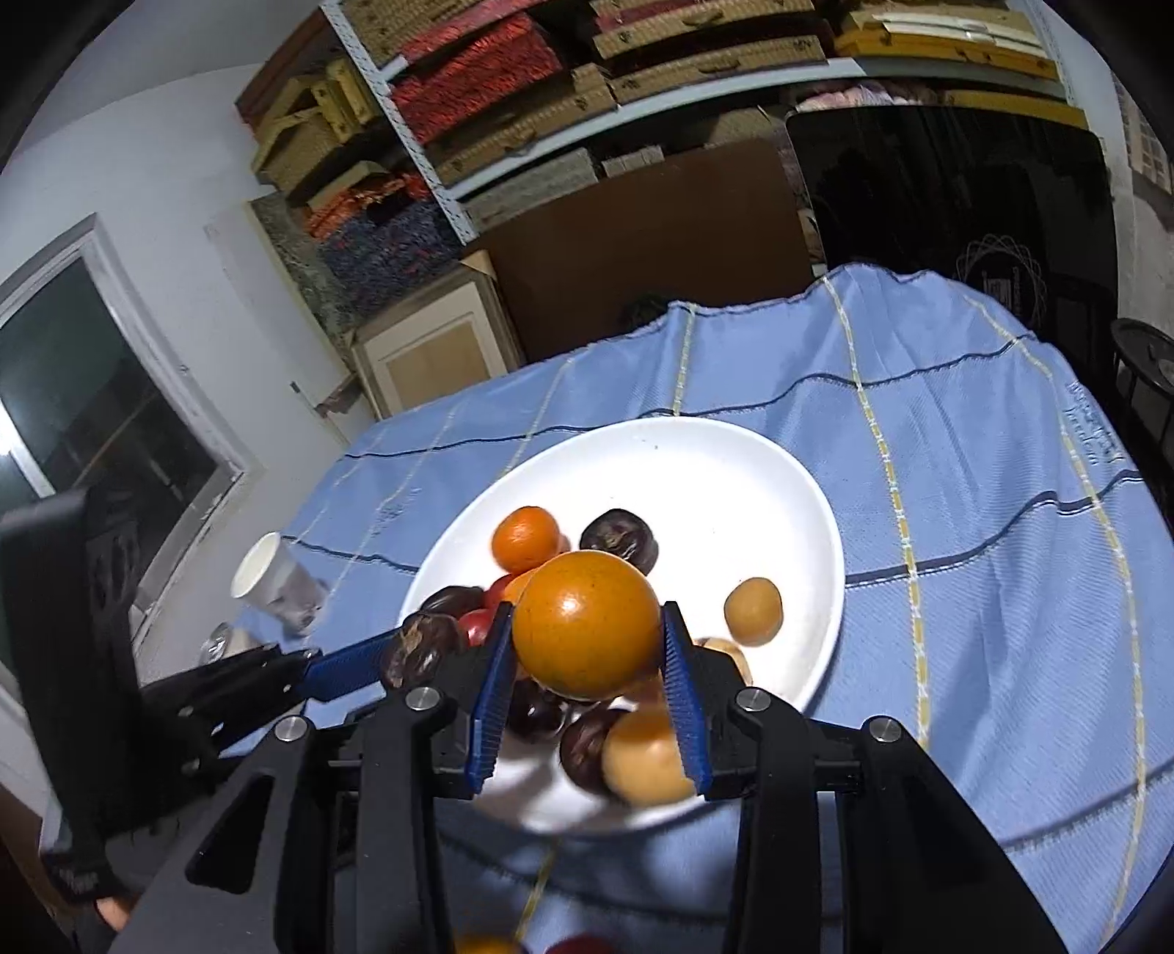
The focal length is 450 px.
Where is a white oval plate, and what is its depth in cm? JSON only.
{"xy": [731, 508], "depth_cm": 25.6}
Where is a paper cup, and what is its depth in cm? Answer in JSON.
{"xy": [271, 581], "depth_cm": 31.9}
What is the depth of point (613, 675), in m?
0.10
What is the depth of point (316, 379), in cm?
135.0
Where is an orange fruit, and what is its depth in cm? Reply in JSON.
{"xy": [588, 610], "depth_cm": 9.8}
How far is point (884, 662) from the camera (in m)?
0.17
